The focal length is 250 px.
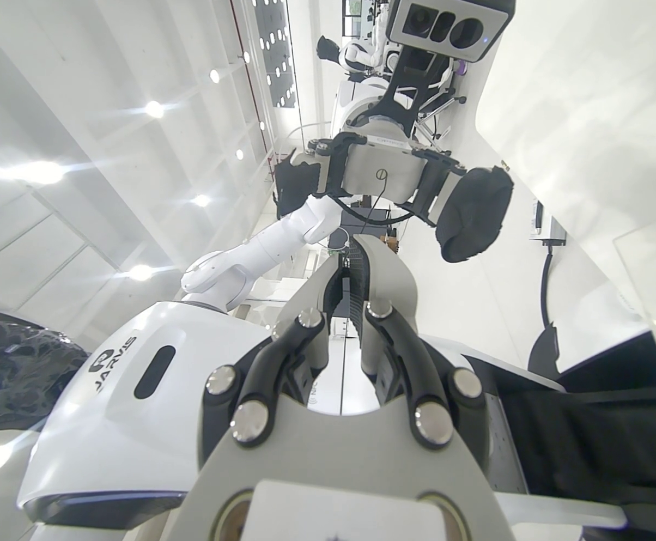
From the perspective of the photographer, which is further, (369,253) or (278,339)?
(369,253)

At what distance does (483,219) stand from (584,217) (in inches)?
8.79

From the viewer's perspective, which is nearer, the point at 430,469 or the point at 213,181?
the point at 430,469

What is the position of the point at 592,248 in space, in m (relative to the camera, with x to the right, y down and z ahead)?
(0.278, -0.024, 0.232)

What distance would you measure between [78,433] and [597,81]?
71.3cm

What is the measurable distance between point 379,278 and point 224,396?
0.211 feet

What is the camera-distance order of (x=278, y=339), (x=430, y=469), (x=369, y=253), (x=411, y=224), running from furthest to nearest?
(x=411, y=224) > (x=369, y=253) > (x=278, y=339) > (x=430, y=469)

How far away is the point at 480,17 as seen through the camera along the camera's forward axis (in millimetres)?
115

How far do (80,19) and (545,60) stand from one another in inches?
222.71

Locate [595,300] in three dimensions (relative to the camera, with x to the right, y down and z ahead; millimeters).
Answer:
(627, 68, 530)

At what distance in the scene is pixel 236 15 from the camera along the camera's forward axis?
5065mm

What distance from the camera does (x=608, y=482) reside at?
425 mm

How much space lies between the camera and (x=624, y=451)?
433 mm

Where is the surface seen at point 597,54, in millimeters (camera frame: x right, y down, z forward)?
(294, -236, 221)

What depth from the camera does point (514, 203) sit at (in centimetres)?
133.4

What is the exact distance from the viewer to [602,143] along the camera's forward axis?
220 millimetres

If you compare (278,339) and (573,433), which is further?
(573,433)

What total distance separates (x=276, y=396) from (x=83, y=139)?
526.9 cm

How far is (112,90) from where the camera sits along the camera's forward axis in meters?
3.729

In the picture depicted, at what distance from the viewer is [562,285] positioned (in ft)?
3.282

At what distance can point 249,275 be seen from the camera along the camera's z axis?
591 mm

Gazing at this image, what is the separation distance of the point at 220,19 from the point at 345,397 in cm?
756.1

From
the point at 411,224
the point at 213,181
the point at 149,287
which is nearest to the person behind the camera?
the point at 411,224
